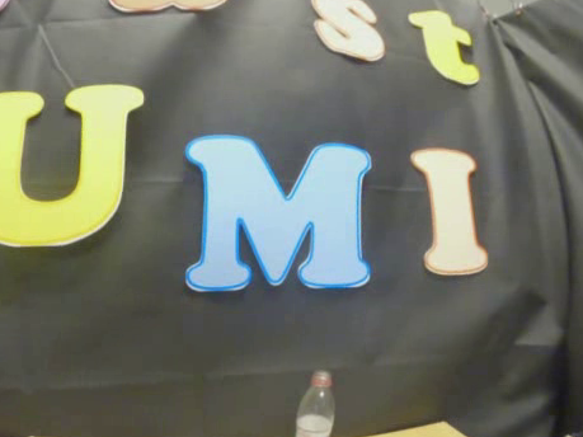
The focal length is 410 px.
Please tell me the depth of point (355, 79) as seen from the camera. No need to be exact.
Approximately 0.83 m.
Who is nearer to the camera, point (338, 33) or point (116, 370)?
Point (116, 370).
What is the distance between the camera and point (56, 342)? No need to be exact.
Approximately 0.57 m.
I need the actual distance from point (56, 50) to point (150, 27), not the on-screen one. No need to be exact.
Approximately 0.19 m.
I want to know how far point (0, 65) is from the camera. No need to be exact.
Approximately 0.59 m.
